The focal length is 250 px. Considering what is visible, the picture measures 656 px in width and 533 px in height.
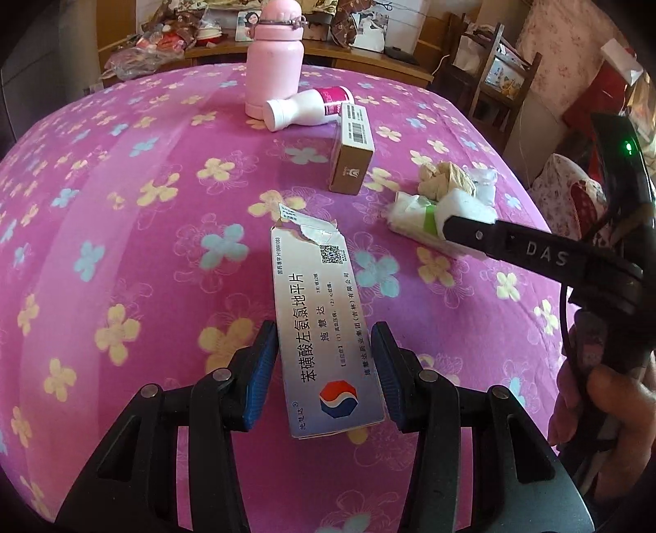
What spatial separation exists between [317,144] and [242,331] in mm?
212

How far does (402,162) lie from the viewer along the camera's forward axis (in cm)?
26.8

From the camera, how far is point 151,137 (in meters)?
0.23

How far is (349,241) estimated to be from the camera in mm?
189

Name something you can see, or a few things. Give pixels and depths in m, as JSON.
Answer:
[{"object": "pink flowered tablecloth", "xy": [123, 246], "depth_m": 0.153}, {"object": "torn white medicine box", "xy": [319, 328], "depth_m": 0.116}, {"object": "pink flask", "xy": [275, 61], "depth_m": 0.207}, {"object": "wooden chair", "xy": [488, 82], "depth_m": 0.851}, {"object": "magenta label", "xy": [334, 97], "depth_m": 0.250}]

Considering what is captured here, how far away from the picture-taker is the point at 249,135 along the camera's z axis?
250mm

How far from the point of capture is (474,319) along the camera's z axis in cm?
17.1

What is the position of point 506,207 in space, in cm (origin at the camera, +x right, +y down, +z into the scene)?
(25.0, -8.3, 27.4)

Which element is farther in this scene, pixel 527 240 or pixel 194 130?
pixel 194 130

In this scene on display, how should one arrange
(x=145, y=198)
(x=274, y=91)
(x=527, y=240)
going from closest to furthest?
1. (x=527, y=240)
2. (x=145, y=198)
3. (x=274, y=91)

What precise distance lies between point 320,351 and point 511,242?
0.10m

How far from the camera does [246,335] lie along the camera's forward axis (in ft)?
0.46

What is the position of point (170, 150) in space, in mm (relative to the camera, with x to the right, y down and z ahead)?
(-172, -131, 221)

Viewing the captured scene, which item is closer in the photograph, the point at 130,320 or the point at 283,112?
the point at 130,320

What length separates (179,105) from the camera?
28.8 centimetres

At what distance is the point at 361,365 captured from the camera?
110 mm

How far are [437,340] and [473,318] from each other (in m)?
0.04

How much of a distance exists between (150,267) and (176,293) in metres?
0.03
